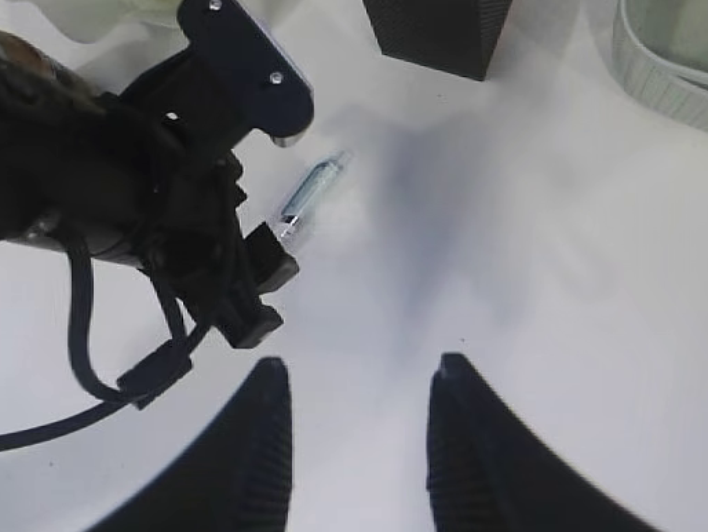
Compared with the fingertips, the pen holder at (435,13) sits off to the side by 5cm right.
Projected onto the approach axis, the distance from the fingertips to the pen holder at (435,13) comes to 28cm.
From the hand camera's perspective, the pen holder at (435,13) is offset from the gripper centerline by 3cm up.
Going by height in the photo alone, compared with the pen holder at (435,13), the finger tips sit lower.
